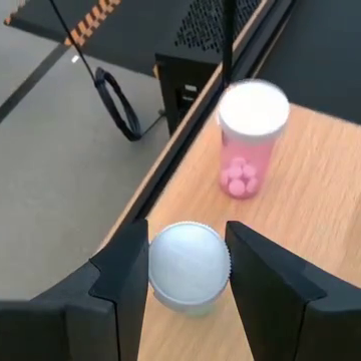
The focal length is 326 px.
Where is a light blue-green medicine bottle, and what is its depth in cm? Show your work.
Position in the image: (187, 265)
Edge pixels: (189, 222), (189, 314)
Span in pixels = 314 - 222 = 92 px
Actual span: about 2.7 cm
Distance from the camera = focal length * actual span / span in pixels = 326 * 2.7 / 92 = 9.6 cm
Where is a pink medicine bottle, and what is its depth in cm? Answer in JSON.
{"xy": [250, 135], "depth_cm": 11.7}
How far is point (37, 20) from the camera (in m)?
1.695
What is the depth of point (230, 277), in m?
0.098
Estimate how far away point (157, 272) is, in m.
0.097
